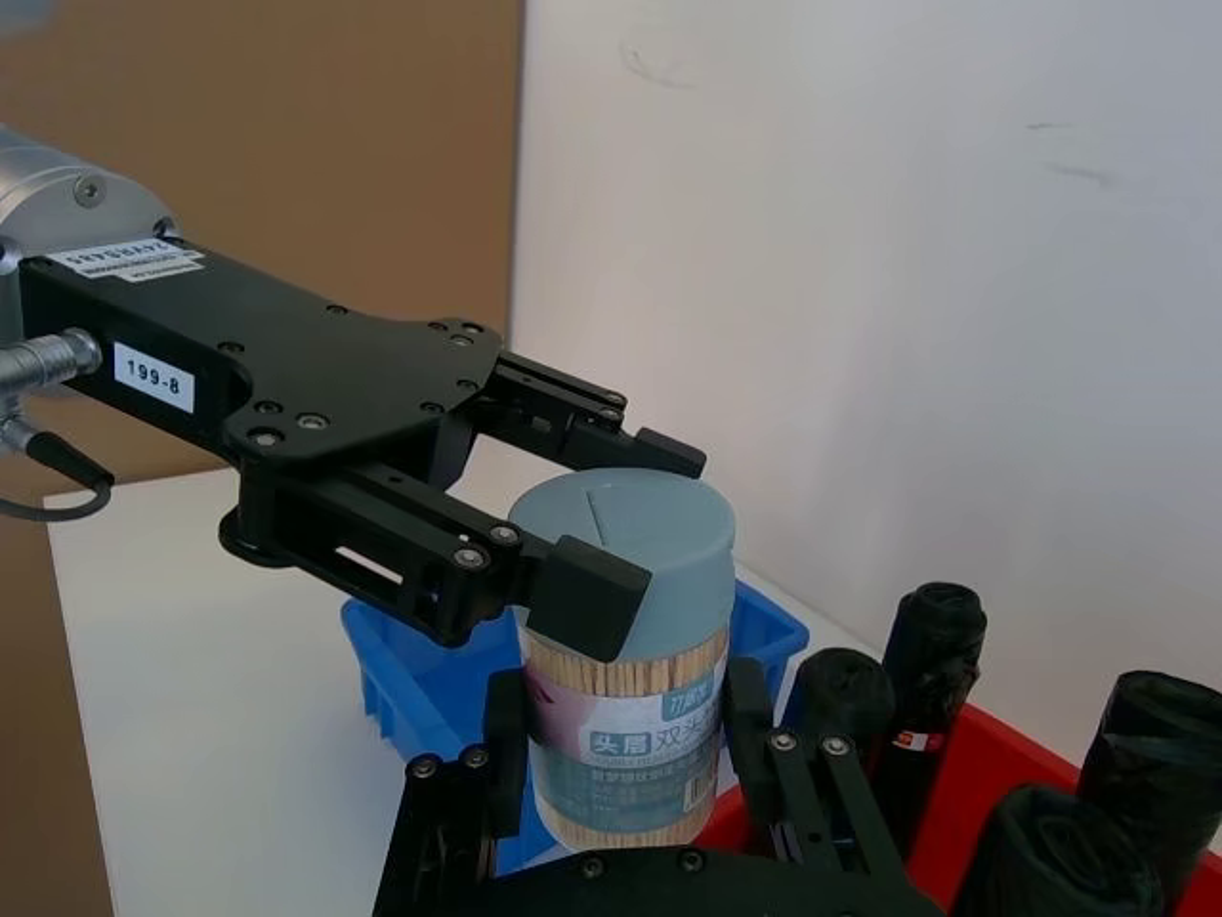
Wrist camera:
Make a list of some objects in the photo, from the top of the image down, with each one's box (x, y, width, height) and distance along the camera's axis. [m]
- blue plastic basket: [342, 581, 468, 294]; 0.382 m
- black plastic bag roll: [873, 583, 114, 275]; 0.340 m
- black plastic bag roll: [783, 648, 112, 118]; 0.276 m
- black plastic bag roll: [1079, 672, 143, 241]; 0.278 m
- red plastic basket: [697, 707, 525, 210]; 0.410 m
- black plastic bag roll: [951, 785, 212, 132]; 0.225 m

